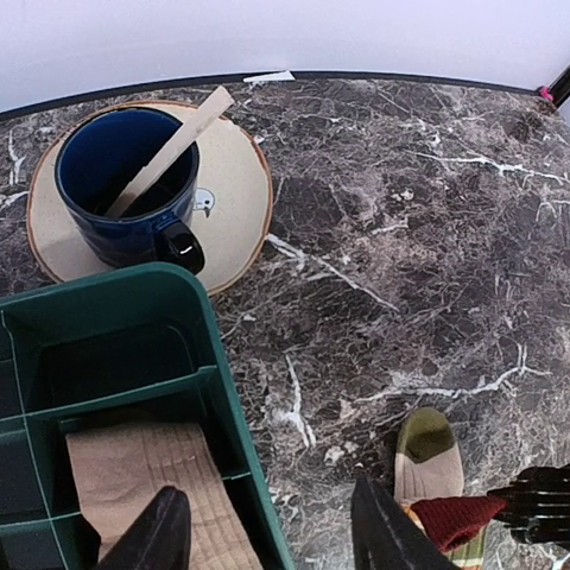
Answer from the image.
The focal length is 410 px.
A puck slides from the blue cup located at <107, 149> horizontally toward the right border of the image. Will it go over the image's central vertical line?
yes
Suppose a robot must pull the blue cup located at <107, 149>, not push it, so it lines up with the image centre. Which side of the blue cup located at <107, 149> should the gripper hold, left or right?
right
